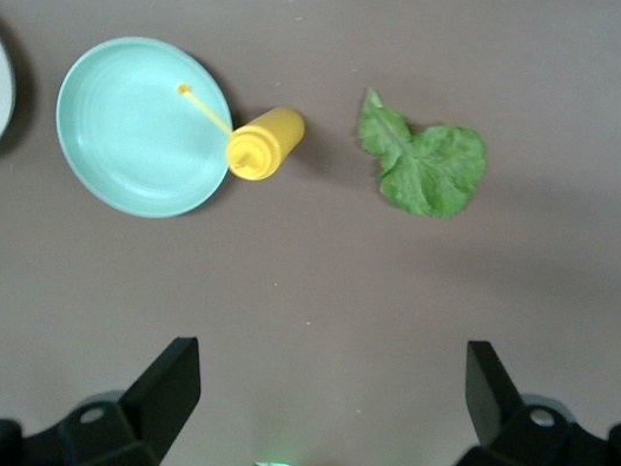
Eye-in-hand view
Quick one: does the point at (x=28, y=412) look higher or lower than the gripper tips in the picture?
In the picture, the point at (x=28, y=412) appears lower than the gripper tips.
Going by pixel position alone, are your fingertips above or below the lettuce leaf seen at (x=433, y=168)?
The fingertips appear below the lettuce leaf seen at (x=433, y=168) in the camera image.
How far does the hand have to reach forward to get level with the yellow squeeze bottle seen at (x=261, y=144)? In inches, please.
Something like 8.7 in.
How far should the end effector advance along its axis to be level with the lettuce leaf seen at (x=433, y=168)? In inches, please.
Estimated 14.1 in.
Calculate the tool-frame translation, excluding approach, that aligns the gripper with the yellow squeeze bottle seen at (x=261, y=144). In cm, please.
The gripper should go 7.4 cm left and 6.8 cm up.
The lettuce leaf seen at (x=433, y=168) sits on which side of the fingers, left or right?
Right, as far as I can tell.
